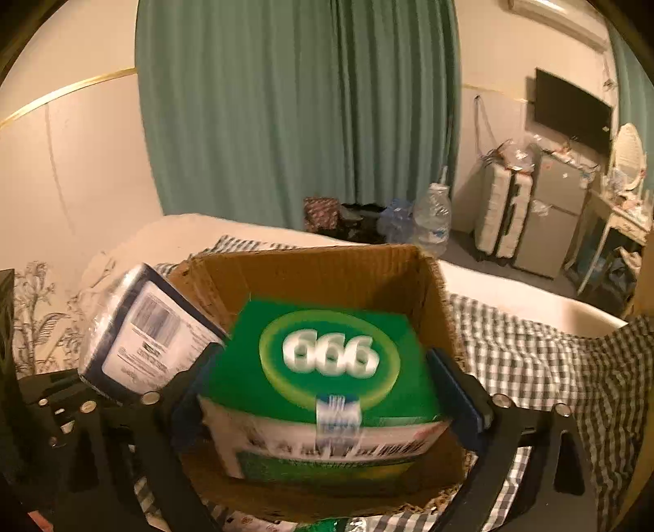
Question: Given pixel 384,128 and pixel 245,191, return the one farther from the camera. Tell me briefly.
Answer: Given pixel 384,128 and pixel 245,191, the farther one from the lens is pixel 384,128.

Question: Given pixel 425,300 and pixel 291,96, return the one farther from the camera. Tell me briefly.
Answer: Given pixel 425,300 and pixel 291,96, the farther one from the lens is pixel 291,96.

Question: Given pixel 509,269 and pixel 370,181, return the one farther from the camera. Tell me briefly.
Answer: Given pixel 509,269 and pixel 370,181, the farther one from the lens is pixel 370,181.

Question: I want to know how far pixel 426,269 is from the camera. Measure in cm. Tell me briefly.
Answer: In camera coordinates, pixel 426,269 has a depth of 23.2 cm.

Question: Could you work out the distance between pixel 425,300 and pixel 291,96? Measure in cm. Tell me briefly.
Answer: The real-world distance between pixel 425,300 and pixel 291,96 is approximately 141.8 cm.

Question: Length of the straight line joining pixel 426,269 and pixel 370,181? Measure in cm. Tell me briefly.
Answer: Measured point to point, pixel 426,269 and pixel 370,181 are 204.3 cm apart.

